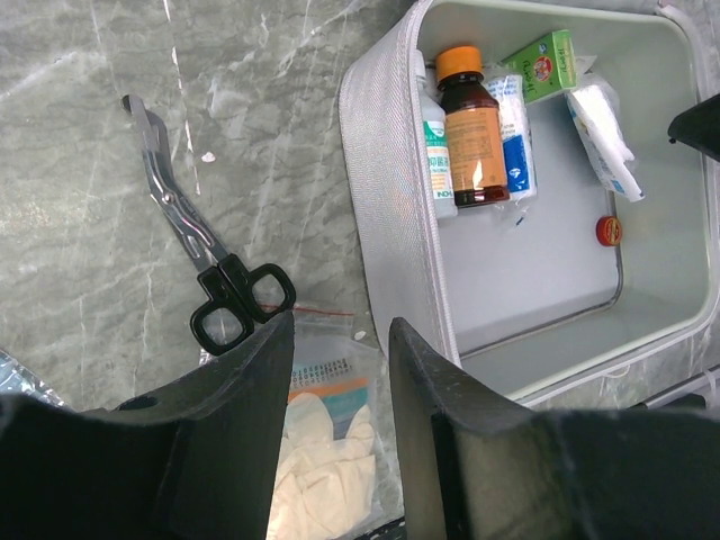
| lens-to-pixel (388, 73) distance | 0.22 meters |
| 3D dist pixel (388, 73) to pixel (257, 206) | 0.10 meters |
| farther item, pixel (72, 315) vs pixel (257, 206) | Pixel (257, 206) |
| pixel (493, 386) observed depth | 0.25 meters |
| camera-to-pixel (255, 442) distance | 0.10 meters |
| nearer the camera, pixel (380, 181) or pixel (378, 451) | Pixel (380, 181) |
